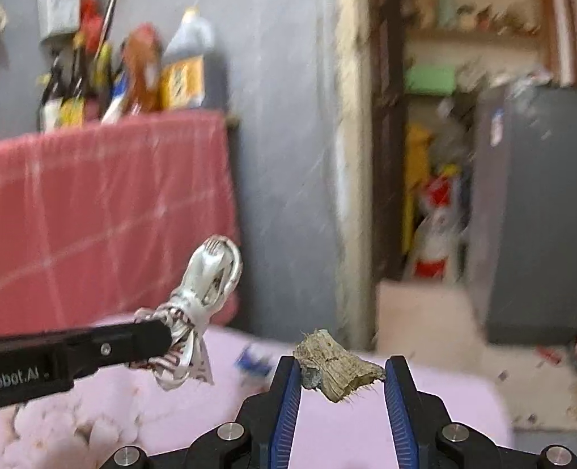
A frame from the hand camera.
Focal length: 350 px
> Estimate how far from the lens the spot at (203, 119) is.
Approximately 58.4 cm.
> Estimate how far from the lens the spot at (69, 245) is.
Approximately 37.2 cm.
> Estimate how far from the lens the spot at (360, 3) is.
Approximately 56.5 cm.
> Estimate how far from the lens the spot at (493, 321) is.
Approximately 95.8 cm.
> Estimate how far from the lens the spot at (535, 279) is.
Approximately 86.2 cm.
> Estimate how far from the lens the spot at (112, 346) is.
Approximately 13.6 cm.
